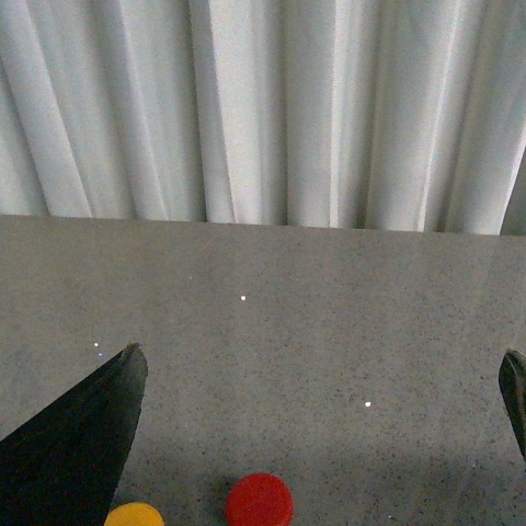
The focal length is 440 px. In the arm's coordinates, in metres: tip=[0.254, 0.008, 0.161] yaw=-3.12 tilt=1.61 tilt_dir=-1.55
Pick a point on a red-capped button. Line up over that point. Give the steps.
Red-capped button: at (260, 501)
Going straight down, the gripper lands: below the picture
Gap right in the picture ≈ -0.016 m
Gap up in the picture ≈ 0.077 m
Picture right, in the arm's axes = (cos(yaw), sin(yaw)) = (cos(-3.12), sin(-3.12)) = (-1.000, -0.022)
Picture up, in the arm's axes = (-sin(yaw), cos(yaw)) = (0.022, -1.000)
Move = gap right × picture right + gap up × picture up = -0.016 × (-1.000, -0.022) + 0.077 × (0.022, -1.000) = (0.018, -0.077) m
Goal = tip + move = (0.254, 0.008) + (0.018, -0.077) = (0.272, -0.069) m
Length of the move = √(0.018² + (-0.077)²) = 0.079 m
Already lined up (within 0.02 m)? 0.079 ≥ 0.02, so no
